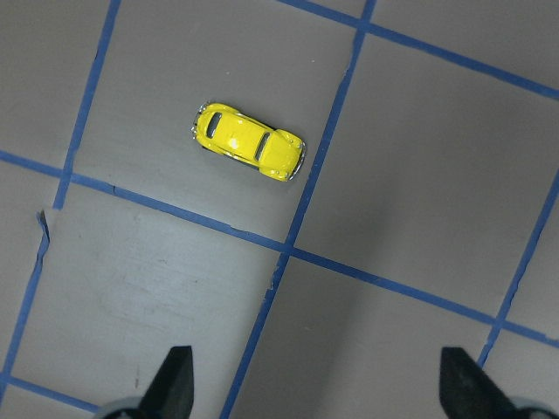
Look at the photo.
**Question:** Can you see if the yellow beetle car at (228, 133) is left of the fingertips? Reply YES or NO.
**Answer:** YES

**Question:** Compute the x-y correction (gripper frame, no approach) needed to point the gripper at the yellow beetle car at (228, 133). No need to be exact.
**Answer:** Move 6 cm left and 11 cm up.

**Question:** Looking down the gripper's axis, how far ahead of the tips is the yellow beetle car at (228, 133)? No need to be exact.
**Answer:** That'd be 23 cm.

